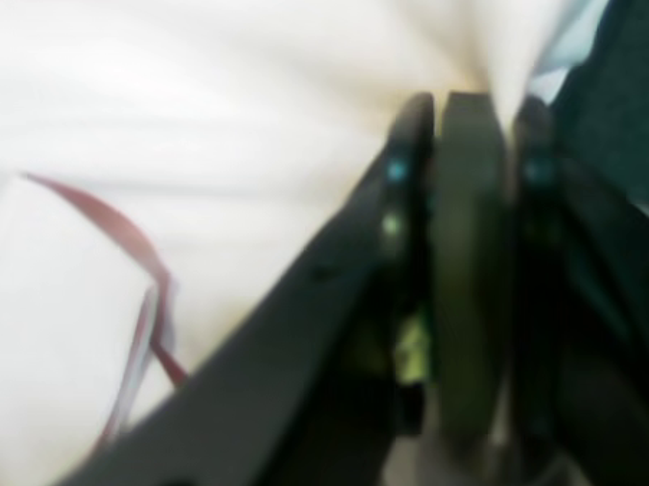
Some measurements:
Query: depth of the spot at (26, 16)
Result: 136 millimeters or so.
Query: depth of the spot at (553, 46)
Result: 111 millimeters or so.
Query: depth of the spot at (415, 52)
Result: 118 millimeters or so.
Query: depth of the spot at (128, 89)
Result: 133 millimeters or so.
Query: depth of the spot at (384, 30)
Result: 119 millimeters or so.
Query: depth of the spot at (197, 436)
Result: 67 millimeters or so.
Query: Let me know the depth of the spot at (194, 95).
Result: I'd say 130 millimeters.
